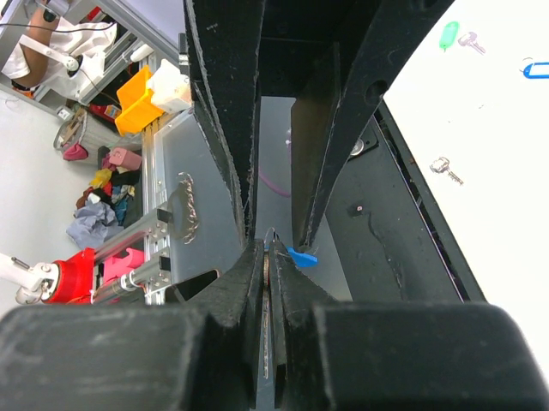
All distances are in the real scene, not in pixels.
| dist the point at (183, 252) to the point at (38, 184) | 215.0 centimetres. |
| closest to lens, the point at (147, 237) or the point at (385, 103) | The point at (385, 103). |
| front-most of the point at (249, 170), the point at (38, 184) | The point at (249, 170). |
| the point at (299, 281) depth value | 9.4 centimetres. |
